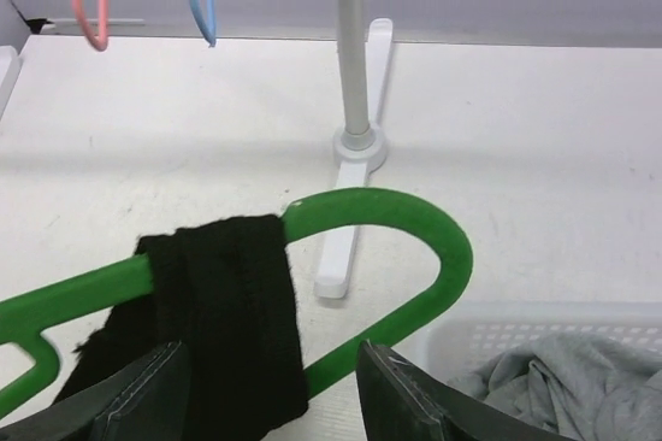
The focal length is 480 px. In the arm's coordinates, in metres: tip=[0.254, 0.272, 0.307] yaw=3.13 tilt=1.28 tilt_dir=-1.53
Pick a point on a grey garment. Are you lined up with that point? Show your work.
Grey garment: at (587, 388)
Where the gripper would land if lowered vertically: (265, 348)
Error right in the picture ≈ 0.175 m
Error up in the picture ≈ 0.019 m, ignoring height (the point only appears below the landing spot because of the viewpoint)
Picture right, in the arm's axes = (cos(yaw), sin(yaw)) = (cos(3.13), sin(3.13)) = (-1.000, 0.012)
Picture up, in the arm's axes = (-sin(yaw), cos(yaw)) = (-0.012, -1.000)
Move = error right × picture right + error up × picture up = 0.175 × (-1.000, 0.012) + 0.019 × (-0.012, -1.000) = (-0.175, -0.017) m
New position = tip + move = (0.254, 0.272) + (-0.175, -0.017) = (0.079, 0.255) m
Length of the move = √((-0.175)² + (-0.017)²) = 0.176 m
Lined up (within 0.02 m)? 0.176 ≥ 0.02, so no
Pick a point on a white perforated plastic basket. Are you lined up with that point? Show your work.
White perforated plastic basket: at (473, 331)
Where the gripper would land if lowered vertically: (265, 348)
Error right in the picture ≈ 0.114 m
Error up in the picture ≈ 0.067 m
Picture right, in the arm's axes = (cos(yaw), sin(yaw)) = (cos(3.13), sin(3.13)) = (-1.000, 0.012)
Picture up, in the arm's axes = (-sin(yaw), cos(yaw)) = (-0.012, -1.000)
Move = error right × picture right + error up × picture up = 0.114 × (-1.000, 0.012) + 0.067 × (-0.012, -1.000) = (-0.115, -0.066) m
New position = tip + move = (0.254, 0.272) + (-0.115, -0.066) = (0.139, 0.206) m
Length of the move = √((-0.115)² + (-0.066)²) = 0.133 m
Lined up (within 0.02 m)? 0.133 ≥ 0.02, so no
